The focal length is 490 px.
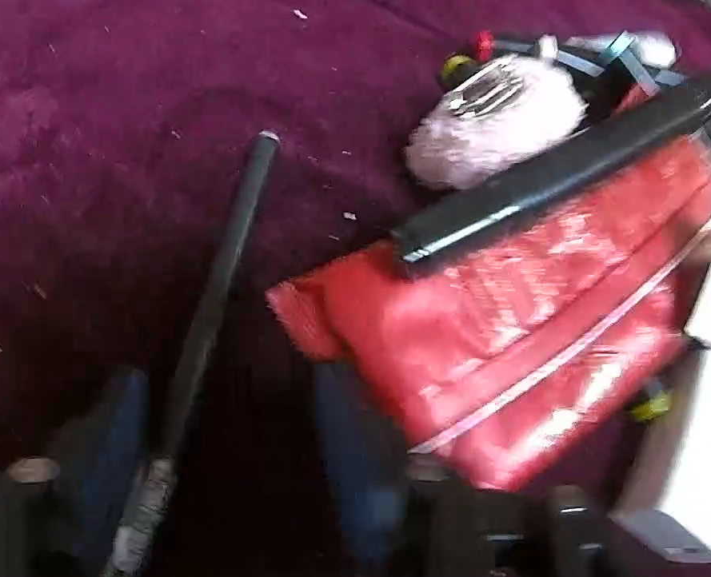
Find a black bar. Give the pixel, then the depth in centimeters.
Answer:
(565, 177), 11.6 centimeters

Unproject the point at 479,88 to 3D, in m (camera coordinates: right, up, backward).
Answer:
(0.040, 0.058, -0.136)

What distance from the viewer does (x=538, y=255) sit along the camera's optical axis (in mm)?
117

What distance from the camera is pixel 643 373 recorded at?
0.116 m

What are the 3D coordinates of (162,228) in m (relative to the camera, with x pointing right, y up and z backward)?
(-0.054, 0.017, -0.131)

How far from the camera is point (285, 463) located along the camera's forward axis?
0.378 feet

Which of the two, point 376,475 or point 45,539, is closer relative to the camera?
point 45,539

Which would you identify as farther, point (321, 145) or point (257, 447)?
point (321, 145)

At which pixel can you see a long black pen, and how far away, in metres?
(221, 276), 0.129 metres

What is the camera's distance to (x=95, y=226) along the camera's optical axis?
0.418 feet

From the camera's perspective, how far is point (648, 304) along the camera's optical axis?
11.6 centimetres

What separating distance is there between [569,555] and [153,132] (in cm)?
15.7

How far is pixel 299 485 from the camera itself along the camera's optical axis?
11.4 cm

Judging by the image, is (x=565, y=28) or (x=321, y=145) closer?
(x=321, y=145)

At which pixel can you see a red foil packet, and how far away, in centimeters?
(501, 332), 11.1 centimeters

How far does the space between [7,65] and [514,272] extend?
193 mm

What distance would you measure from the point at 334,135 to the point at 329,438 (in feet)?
0.322

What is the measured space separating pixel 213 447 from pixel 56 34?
0.170 meters

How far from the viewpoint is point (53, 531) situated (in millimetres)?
61

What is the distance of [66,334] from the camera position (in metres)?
0.114
